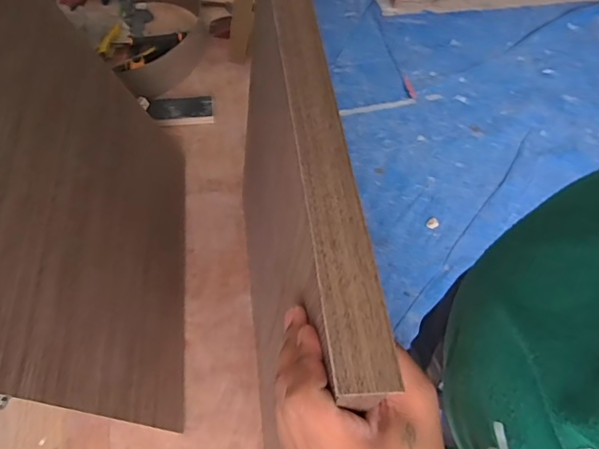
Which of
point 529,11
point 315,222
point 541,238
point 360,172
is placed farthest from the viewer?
point 529,11

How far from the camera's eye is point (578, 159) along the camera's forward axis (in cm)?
168.9

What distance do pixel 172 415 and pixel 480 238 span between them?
1.179 meters

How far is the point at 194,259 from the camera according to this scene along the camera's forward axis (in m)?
0.738

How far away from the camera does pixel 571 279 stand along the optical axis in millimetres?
274

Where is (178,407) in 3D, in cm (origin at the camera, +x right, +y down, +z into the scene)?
(-16.0, 24.0, 59.8)

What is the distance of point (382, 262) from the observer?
1.461 m

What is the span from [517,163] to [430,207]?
1.186ft

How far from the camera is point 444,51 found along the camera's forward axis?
6.337ft

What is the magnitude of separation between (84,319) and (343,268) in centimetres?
35.6

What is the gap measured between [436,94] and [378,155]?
0.368 metres

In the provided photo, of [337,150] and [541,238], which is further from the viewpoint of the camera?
[541,238]

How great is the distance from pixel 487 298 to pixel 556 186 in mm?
1501

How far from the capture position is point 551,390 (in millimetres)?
260

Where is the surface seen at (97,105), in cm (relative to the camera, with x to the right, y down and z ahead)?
(-26.4, -15.6, 58.1)

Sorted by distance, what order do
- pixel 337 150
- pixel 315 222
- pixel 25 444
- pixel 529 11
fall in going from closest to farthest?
pixel 315 222
pixel 337 150
pixel 25 444
pixel 529 11

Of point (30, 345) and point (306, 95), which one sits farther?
point (30, 345)

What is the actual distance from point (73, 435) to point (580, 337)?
0.600m

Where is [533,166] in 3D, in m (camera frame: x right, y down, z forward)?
(0.766, -0.194, 1.671)

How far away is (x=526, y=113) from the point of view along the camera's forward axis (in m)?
1.796

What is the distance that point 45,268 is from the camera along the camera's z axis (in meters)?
0.436

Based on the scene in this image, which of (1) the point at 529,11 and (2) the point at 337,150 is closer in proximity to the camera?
(2) the point at 337,150

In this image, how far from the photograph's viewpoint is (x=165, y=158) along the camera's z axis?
76.4 centimetres
